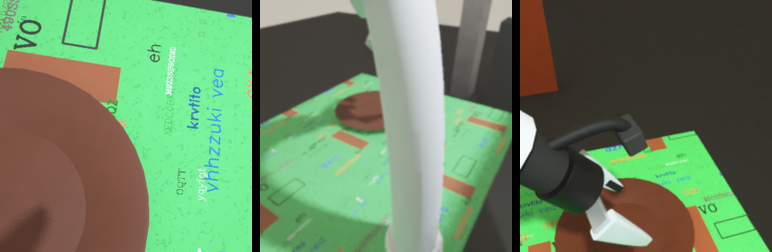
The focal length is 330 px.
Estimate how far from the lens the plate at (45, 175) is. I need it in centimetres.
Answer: 27.7 cm
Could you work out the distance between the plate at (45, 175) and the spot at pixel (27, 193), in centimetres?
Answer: 2.0 cm
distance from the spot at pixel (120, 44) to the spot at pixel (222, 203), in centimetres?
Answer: 17.6 cm
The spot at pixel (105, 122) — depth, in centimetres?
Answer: 28.1 cm
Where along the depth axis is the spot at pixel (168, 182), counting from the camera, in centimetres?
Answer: 28.6 cm
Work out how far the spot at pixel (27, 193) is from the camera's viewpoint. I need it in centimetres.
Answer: 27.2 cm
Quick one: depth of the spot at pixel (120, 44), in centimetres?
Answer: 32.2 cm
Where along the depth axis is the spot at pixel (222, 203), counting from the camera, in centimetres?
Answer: 28.4 cm
